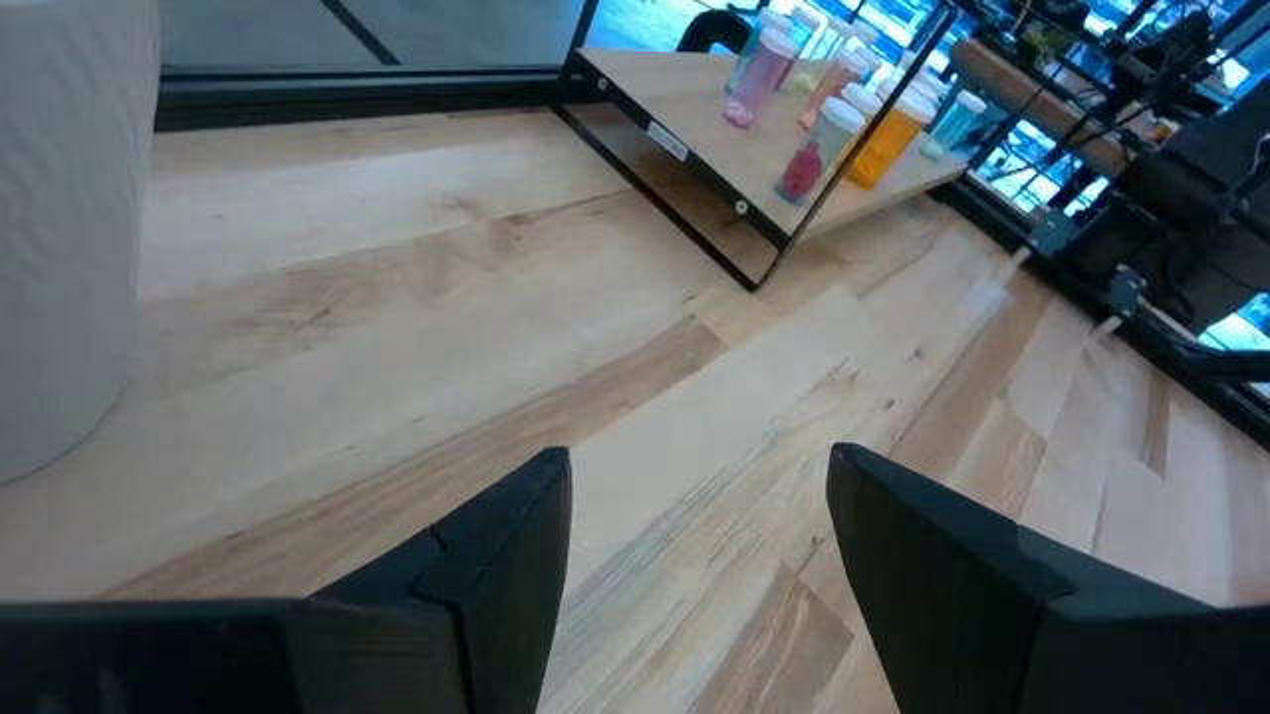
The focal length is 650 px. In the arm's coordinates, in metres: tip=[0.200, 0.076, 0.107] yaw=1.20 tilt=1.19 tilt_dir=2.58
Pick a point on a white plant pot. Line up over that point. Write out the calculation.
White plant pot: at (76, 42)
Where the gripper would land: (496, 705)
Gap right in the image ≈ -0.122 m
Gap up in the image ≈ 0.055 m
Image right, in the arm's axes = (cos(yaw), sin(yaw)) = (cos(1.20), sin(1.20)) = (0.362, 0.932)
Image up, in the arm's axes = (-sin(yaw), cos(yaw)) = (-0.932, 0.362)
Move = gap right × image right + gap up × image up = -0.122 × (0.362, 0.932) + 0.055 × (-0.932, 0.362) = (-0.095, -0.094) m
New position = tip + move = (0.200, 0.076) + (-0.095, -0.094) = (0.105, -0.018) m
Distance to move = √((-0.095)² + (-0.094)²) = 0.134 m
Lined up to begin with (within 0.02 m)? 0.134 ≥ 0.02, so no
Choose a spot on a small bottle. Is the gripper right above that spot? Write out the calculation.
Small bottle: at (840, 121)
Where the gripper would land: (496, 705)
Gap right in the image ≈ 0.123 m
Gap up in the image ≈ 0.294 m
Image right, in the arm's axes = (cos(yaw), sin(yaw)) = (cos(1.20), sin(1.20)) = (0.362, 0.932)
Image up, in the arm's axes = (-sin(yaw), cos(yaw)) = (-0.932, 0.362)
Move = gap right × image right + gap up × image up = 0.123 × (0.362, 0.932) + 0.294 × (-0.932, 0.362) = (-0.229, 0.221) m
New position = tip + move = (0.200, 0.076) + (-0.229, 0.221) = (-0.029, 0.297) m
Distance to move = √((-0.229)² + 0.221²) = 0.318 m
Lined up (within 0.02 m)? 0.318 ≥ 0.02, so no
